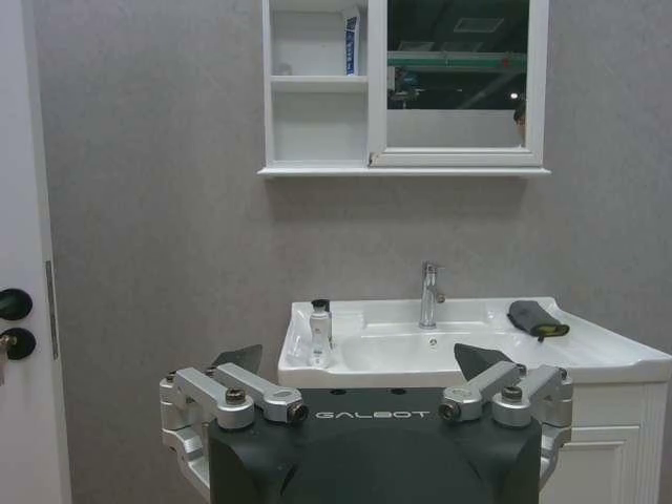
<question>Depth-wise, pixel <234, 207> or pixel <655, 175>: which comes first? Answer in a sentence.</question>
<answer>Weighing pixel <234, 207> against pixel <655, 175> for camera distance, the nearer is pixel <234, 207>.</answer>
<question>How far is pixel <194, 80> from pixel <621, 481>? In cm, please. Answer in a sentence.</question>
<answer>Pixel <621, 481> lies at a distance from pixel <194, 80> of about 133.4 centimetres.</answer>
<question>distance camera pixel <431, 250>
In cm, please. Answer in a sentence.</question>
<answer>The range from the camera to pixel <431, 250> is 119.0 centimetres.</answer>
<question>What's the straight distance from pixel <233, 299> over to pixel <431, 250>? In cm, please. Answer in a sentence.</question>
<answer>Between pixel <233, 299> and pixel <431, 250>, the distance is 57.6 centimetres.</answer>
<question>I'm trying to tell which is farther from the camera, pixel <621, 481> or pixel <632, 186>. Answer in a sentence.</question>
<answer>Between pixel <621, 481> and pixel <632, 186>, the one lying at greater depth is pixel <632, 186>.</answer>
